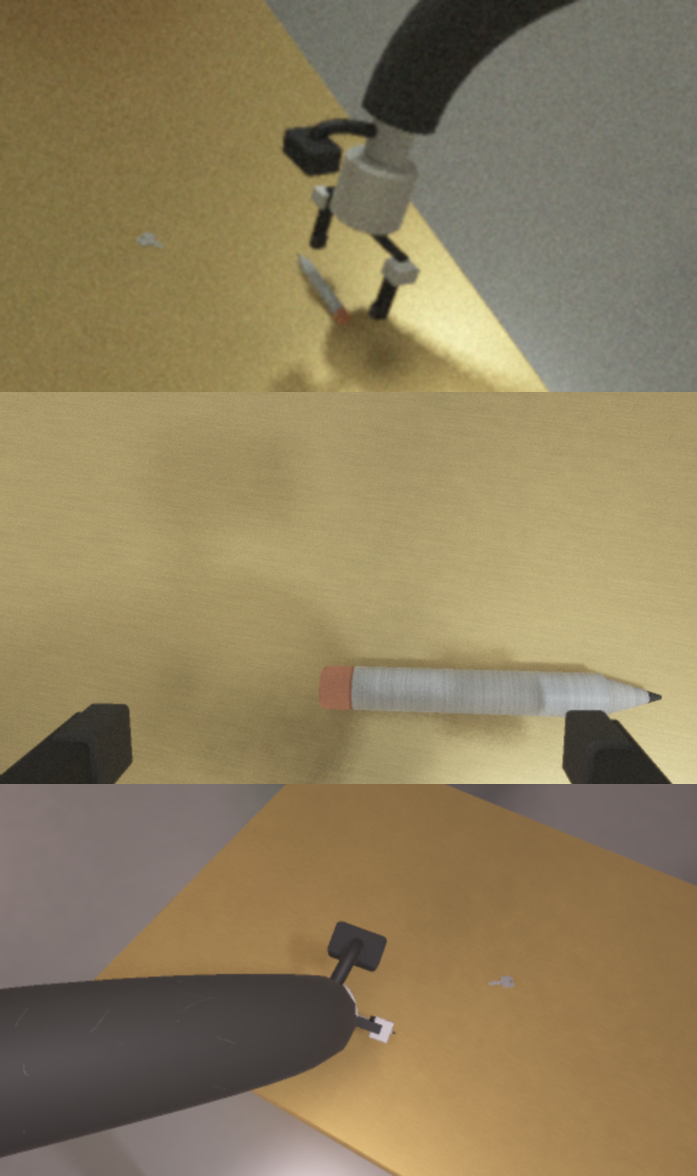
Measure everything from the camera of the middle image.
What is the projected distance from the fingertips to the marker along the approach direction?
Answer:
1.3 inches
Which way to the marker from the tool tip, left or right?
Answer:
right
